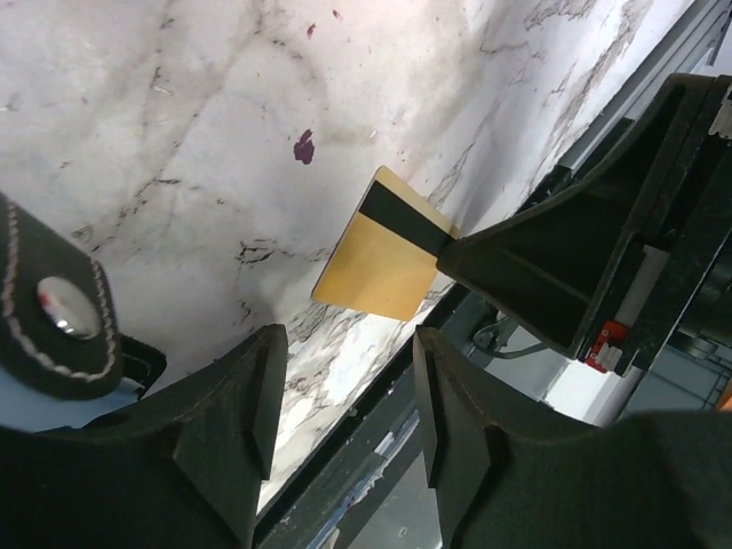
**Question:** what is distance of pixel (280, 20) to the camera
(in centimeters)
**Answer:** 10.5 cm

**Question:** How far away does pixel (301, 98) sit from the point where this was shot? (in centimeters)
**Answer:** 11.9 cm

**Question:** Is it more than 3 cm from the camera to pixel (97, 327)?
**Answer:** yes

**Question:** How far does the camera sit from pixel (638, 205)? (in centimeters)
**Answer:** 13.7 cm

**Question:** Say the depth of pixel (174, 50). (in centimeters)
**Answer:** 9.1 cm

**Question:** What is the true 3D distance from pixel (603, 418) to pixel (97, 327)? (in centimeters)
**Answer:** 238.3 cm

